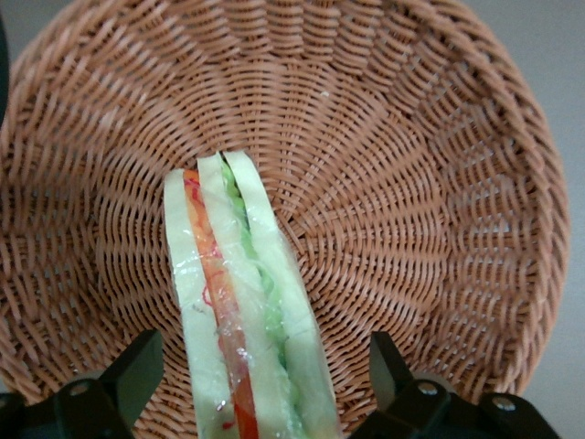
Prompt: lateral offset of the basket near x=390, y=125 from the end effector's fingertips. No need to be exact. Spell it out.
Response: Seven centimetres right.

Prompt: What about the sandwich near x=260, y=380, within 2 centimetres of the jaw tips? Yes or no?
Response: No.

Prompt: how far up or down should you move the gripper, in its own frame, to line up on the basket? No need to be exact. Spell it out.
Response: Ten centimetres up.

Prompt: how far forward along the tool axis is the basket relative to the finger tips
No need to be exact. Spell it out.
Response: Six centimetres.

